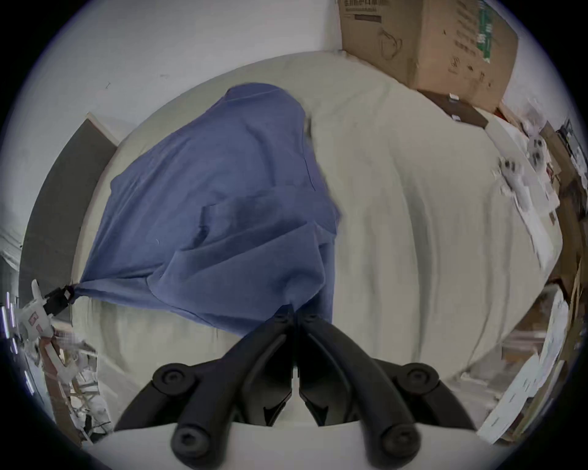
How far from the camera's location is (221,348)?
0.520ft

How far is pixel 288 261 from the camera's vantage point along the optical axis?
157 millimetres

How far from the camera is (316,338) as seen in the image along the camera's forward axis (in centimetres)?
7.2

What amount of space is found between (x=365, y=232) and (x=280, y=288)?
107mm

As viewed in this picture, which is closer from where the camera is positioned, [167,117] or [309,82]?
[309,82]

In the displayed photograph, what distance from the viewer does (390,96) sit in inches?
10.84

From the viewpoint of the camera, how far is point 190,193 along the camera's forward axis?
228 mm

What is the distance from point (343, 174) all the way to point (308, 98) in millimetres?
236

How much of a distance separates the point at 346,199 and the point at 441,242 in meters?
0.13

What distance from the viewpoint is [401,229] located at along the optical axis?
17.2 cm

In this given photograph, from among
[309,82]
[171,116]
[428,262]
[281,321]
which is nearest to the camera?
[281,321]

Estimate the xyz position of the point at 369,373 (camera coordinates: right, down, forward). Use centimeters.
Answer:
(2.7, 4.9, 4.5)

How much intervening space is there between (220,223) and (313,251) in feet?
0.38

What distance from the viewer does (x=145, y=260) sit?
0.20 meters

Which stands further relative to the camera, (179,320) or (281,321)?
(179,320)

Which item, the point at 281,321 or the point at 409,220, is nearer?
the point at 281,321

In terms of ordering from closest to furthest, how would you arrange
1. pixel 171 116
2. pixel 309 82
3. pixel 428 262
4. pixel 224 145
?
pixel 428 262 < pixel 224 145 < pixel 309 82 < pixel 171 116

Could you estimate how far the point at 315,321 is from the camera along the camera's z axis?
0.08 m

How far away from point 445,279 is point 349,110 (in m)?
0.32

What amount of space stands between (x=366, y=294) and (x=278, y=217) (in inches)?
4.73

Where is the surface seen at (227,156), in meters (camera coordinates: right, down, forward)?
(-0.102, -0.121, 0.237)

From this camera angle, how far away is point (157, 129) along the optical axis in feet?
1.46

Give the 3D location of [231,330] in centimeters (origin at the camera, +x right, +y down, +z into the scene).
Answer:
(-6.5, 9.8, 15.6)
